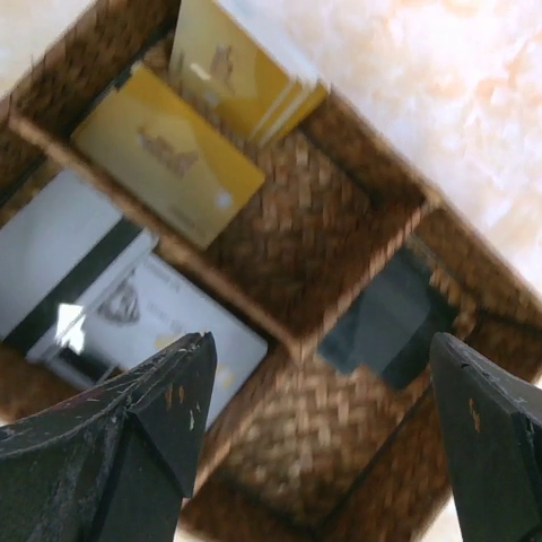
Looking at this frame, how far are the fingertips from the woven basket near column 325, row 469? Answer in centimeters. 19.2 centimeters
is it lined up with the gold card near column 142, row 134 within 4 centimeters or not no
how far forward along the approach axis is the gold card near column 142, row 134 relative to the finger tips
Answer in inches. 5.5 inches
